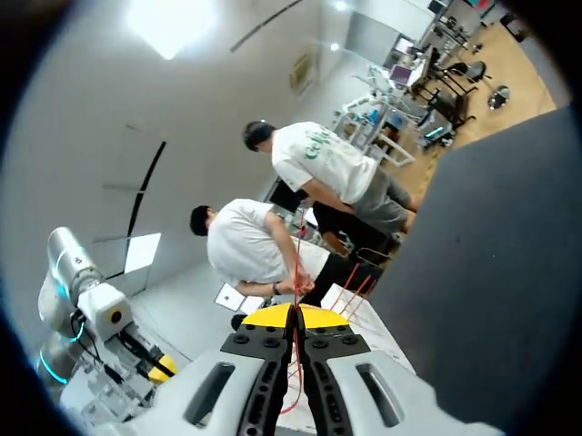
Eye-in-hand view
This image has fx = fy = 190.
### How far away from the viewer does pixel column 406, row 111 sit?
~192.9 centimetres

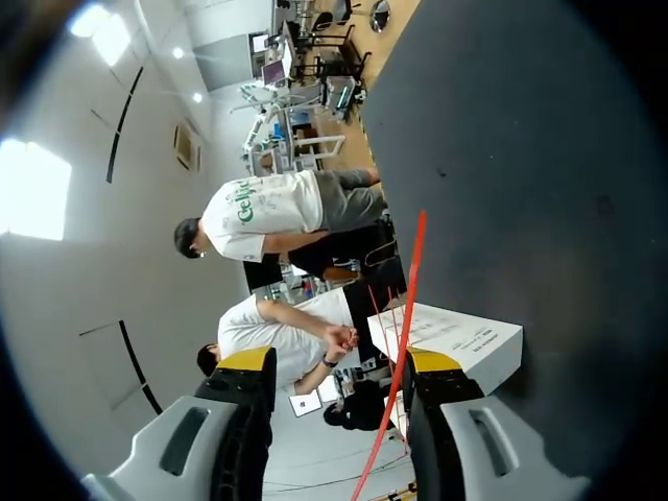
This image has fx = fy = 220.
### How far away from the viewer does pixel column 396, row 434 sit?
~210.5 centimetres

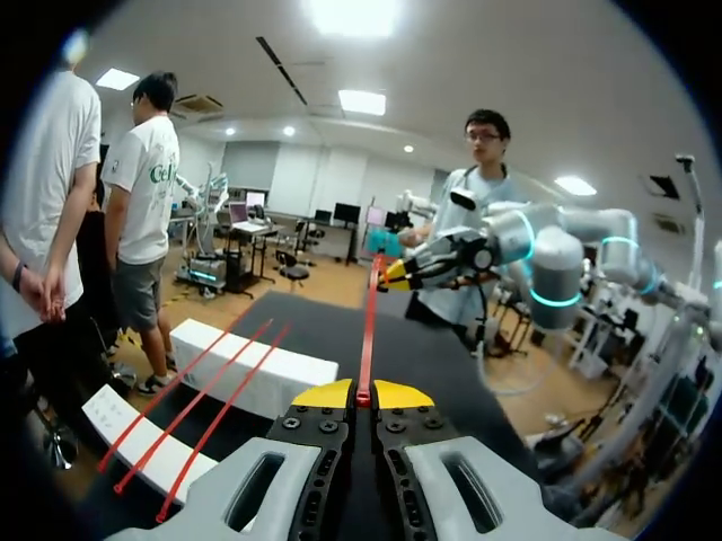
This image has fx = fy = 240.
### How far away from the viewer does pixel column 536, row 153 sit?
~240.2 centimetres

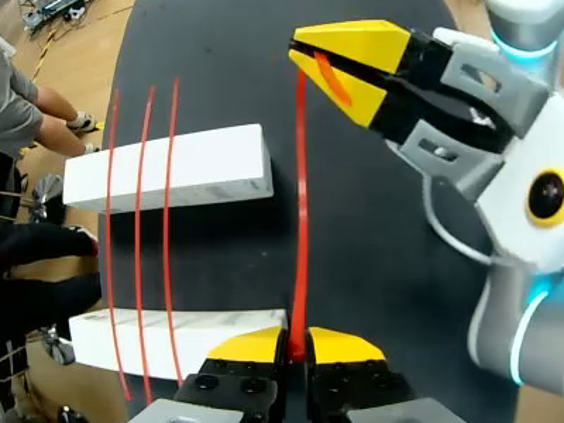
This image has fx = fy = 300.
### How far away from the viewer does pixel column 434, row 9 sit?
~44.9 centimetres

